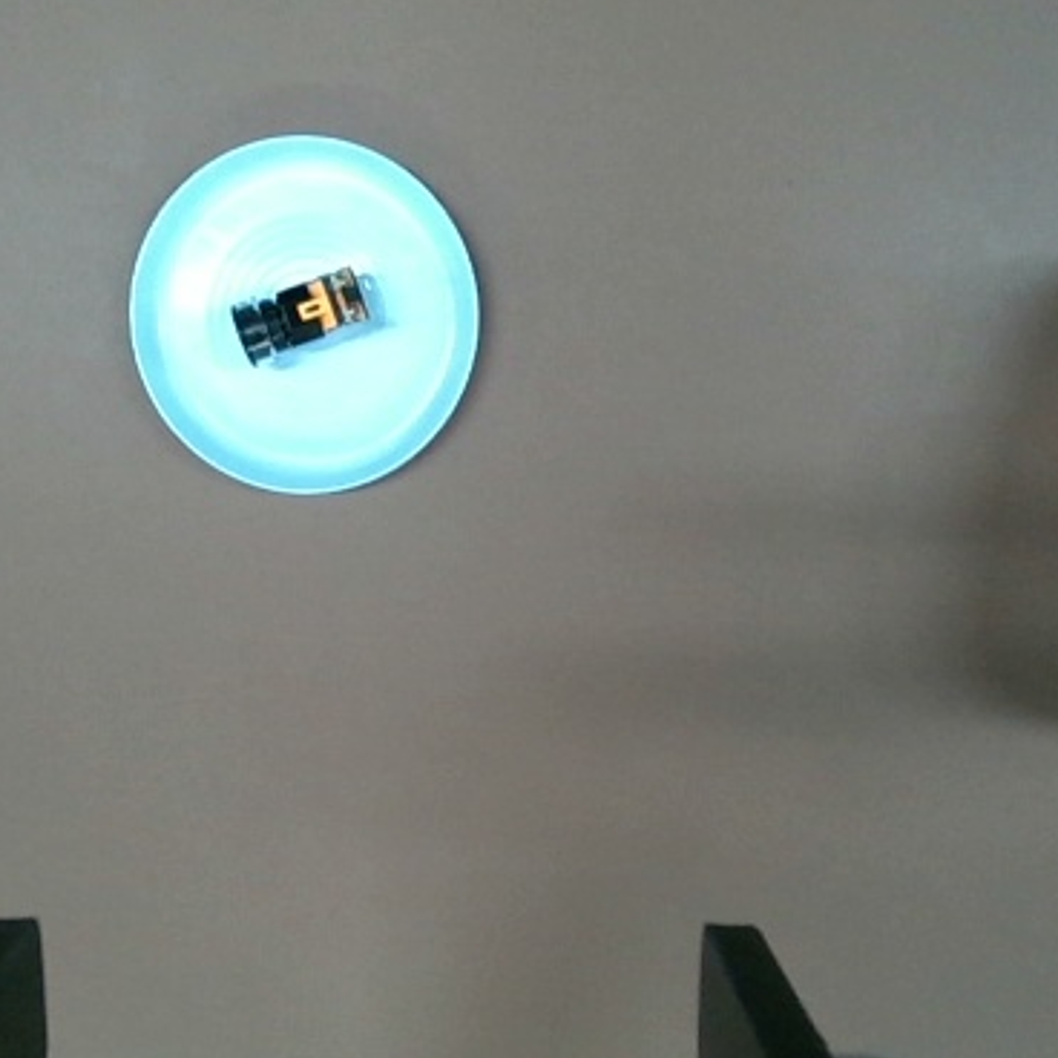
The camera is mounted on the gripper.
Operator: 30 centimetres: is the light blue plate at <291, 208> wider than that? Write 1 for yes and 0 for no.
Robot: 0
